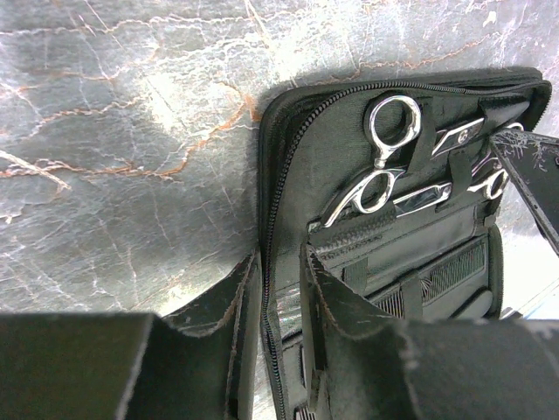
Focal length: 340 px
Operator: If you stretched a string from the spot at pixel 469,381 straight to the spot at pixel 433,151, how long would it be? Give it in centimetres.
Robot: 16.9 centimetres.
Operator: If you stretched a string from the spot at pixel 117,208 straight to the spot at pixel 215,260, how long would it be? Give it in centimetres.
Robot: 4.5 centimetres.
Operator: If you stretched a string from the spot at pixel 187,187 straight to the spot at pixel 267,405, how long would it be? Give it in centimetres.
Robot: 16.0 centimetres.
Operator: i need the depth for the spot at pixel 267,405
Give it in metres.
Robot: 0.211 metres.
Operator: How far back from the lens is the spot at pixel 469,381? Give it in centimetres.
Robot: 3.0 centimetres.
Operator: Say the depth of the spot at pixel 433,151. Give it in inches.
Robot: 7.1 inches.
